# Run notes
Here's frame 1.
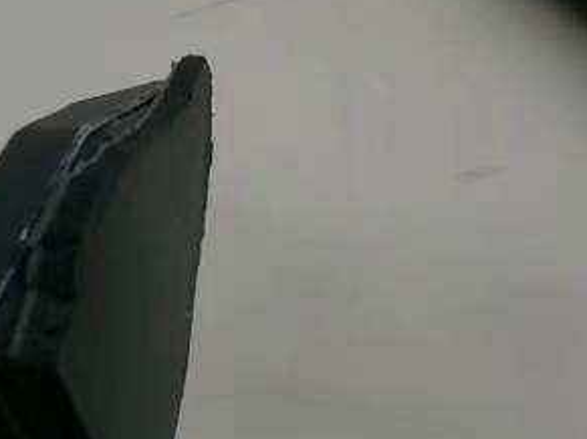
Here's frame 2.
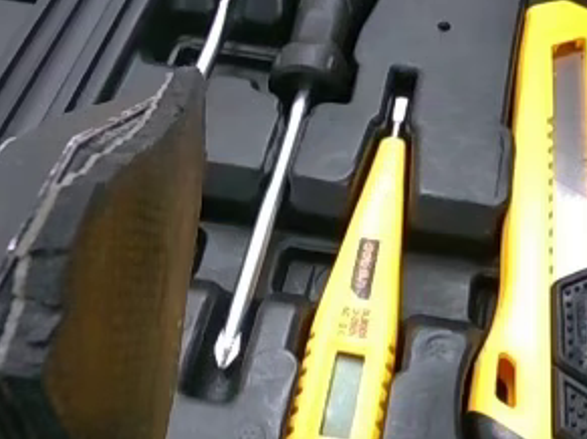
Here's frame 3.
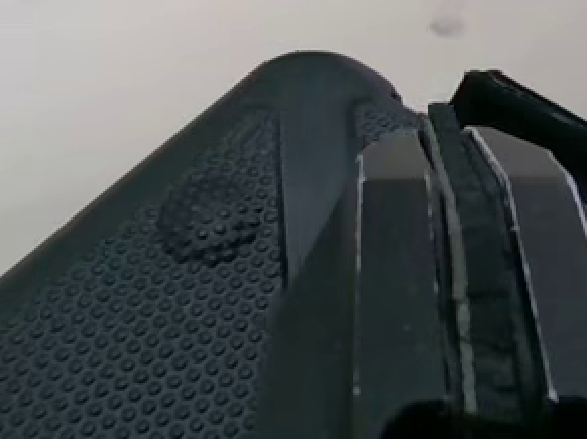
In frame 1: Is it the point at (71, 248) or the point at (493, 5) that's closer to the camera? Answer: the point at (71, 248)
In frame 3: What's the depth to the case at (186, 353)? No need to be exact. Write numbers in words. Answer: one hundred three millimetres
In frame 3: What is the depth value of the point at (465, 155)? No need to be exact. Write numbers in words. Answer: seventy-nine millimetres
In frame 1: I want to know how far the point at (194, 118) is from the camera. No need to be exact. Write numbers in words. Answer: ninety millimetres
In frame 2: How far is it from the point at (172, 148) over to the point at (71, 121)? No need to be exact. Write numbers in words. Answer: ten millimetres
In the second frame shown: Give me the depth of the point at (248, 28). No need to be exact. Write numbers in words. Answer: two hundred nineteen millimetres
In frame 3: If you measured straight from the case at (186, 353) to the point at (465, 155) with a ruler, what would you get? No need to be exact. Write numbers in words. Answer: forty-five millimetres
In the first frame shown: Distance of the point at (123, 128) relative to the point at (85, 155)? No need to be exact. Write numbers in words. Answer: six millimetres
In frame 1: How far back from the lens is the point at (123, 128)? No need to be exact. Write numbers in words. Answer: seventy-five millimetres
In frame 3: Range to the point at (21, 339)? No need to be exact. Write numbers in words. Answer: one hundred eleven millimetres
